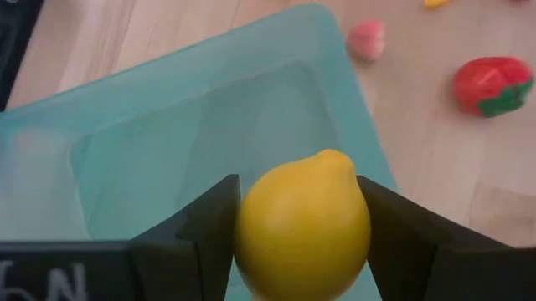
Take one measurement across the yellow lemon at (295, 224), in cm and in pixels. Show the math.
Real size ≈ 4.1 cm
Endpoints: (236, 224), (370, 224)
Size in pixels = 370 − 236 = 134 px
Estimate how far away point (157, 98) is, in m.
0.24
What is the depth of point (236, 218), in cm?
8.8
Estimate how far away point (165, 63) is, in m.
0.24
